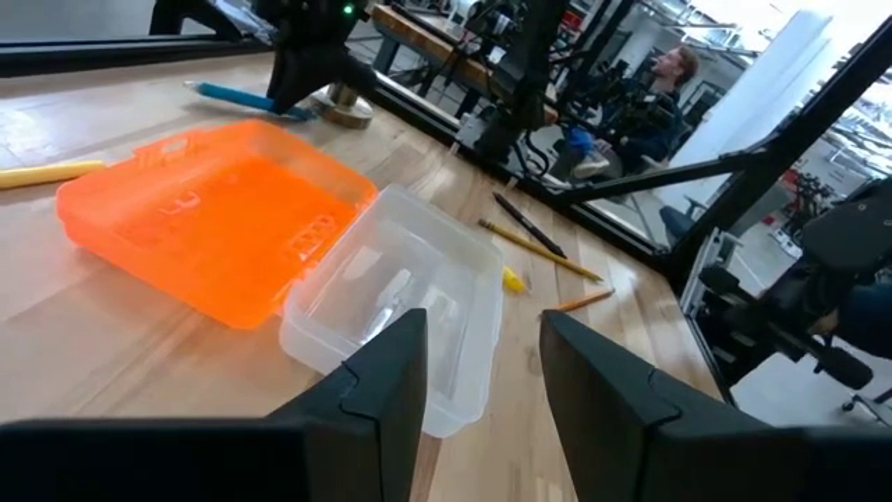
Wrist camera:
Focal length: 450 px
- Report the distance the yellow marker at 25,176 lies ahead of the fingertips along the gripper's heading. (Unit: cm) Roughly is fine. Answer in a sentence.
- The approach depth from the fingertips to the yellow marker at 25,176 is about 18 cm.
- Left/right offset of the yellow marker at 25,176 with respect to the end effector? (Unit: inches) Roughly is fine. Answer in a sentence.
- With respect to the gripper tips, the lateral displacement of the yellow marker at 25,176 is 11 in left.
